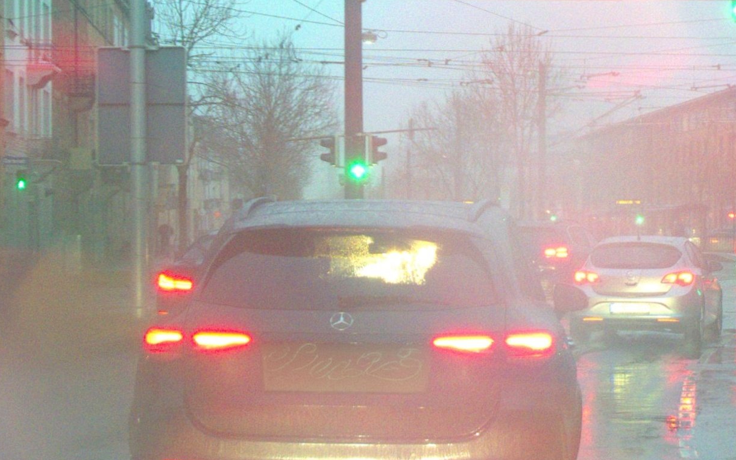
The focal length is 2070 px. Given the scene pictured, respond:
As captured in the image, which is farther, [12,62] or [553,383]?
[12,62]

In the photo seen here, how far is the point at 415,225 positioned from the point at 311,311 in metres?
0.51

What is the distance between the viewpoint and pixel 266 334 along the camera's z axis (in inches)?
306

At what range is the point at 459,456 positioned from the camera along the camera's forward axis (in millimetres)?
7639

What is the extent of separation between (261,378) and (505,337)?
3.03 ft

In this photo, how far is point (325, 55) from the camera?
25.4 ft

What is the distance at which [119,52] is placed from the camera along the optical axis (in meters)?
28.4

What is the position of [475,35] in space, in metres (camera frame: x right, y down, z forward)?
(0.40, -0.72, 7.74)

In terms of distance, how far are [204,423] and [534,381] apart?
1246 millimetres

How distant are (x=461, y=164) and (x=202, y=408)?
1328 millimetres

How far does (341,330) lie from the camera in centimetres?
771

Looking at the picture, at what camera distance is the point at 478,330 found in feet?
25.1

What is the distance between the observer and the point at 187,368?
7769mm

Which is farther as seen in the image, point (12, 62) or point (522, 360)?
point (12, 62)

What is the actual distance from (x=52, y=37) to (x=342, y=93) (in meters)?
73.5

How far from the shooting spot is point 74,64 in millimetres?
78850

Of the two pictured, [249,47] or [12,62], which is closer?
[249,47]

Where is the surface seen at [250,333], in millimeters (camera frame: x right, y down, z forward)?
(-440, 387, 7760)

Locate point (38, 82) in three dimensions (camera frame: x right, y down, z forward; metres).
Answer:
(-12.09, -5.36, 76.30)

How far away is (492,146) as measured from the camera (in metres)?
7.71

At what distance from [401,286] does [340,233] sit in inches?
11.8
